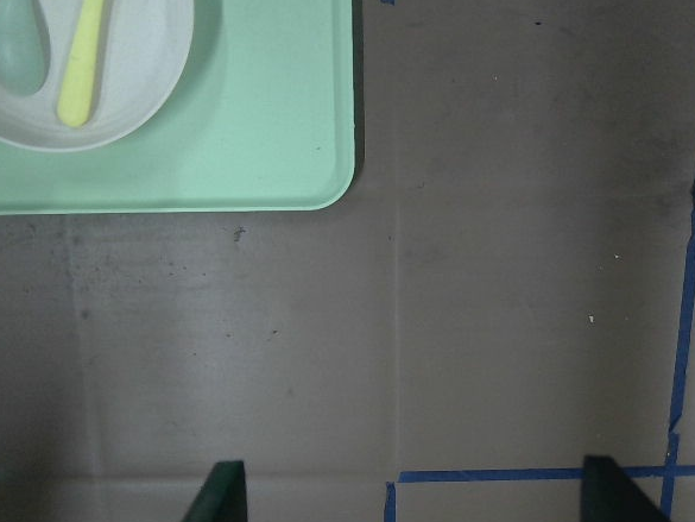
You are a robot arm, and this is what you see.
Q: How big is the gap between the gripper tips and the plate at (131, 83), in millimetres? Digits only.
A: 358
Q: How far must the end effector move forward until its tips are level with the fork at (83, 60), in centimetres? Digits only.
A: 24.5
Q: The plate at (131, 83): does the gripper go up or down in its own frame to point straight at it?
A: up
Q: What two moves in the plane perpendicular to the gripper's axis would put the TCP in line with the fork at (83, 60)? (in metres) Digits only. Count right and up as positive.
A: [-0.216, 0.184]
